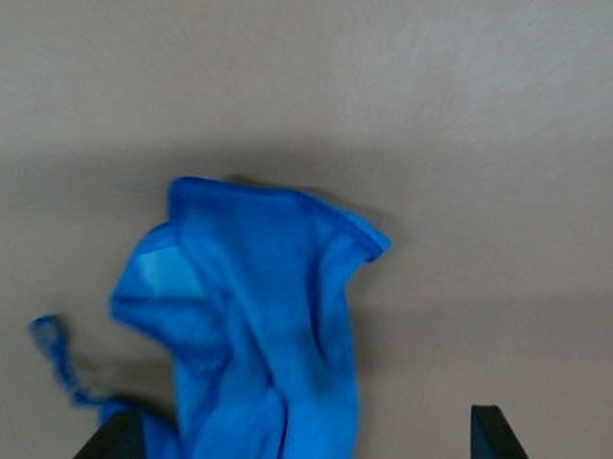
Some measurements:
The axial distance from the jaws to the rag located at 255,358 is 0.10 meters.
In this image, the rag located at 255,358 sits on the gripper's left.
